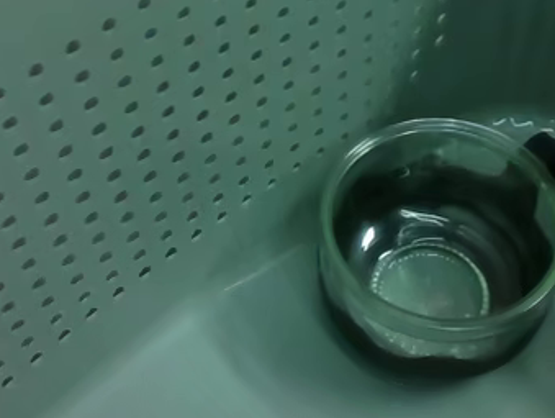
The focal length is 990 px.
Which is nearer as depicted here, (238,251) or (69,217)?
(69,217)

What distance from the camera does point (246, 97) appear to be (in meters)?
0.28

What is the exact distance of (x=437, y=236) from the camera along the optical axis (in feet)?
1.11

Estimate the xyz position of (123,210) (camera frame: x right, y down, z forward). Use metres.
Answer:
(-0.042, 0.000, 0.275)

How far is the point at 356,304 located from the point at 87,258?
3.09 inches

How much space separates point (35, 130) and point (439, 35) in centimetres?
15.0

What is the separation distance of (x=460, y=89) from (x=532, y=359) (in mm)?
97

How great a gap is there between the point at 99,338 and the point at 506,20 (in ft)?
0.55

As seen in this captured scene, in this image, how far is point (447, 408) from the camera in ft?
1.03

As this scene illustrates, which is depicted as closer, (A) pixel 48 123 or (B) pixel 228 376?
(A) pixel 48 123

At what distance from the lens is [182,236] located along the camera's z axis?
305mm

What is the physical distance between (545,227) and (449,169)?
0.04m

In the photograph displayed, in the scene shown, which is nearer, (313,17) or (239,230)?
(313,17)

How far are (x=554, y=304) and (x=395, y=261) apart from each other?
0.174 ft

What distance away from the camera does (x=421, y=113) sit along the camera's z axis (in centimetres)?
35.4

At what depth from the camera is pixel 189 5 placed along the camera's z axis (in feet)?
0.78

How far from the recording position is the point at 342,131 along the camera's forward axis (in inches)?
13.00

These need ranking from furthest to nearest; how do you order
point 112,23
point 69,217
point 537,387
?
point 537,387
point 69,217
point 112,23

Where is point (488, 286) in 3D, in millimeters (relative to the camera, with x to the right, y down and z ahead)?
(70, 25, 332)

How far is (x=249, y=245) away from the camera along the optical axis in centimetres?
33.6

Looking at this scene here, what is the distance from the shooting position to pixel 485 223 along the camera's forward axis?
0.33 meters

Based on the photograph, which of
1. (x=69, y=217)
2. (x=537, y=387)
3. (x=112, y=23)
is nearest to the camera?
(x=112, y=23)

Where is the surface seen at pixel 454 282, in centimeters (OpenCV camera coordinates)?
(5.9, 2.4, 33.4)
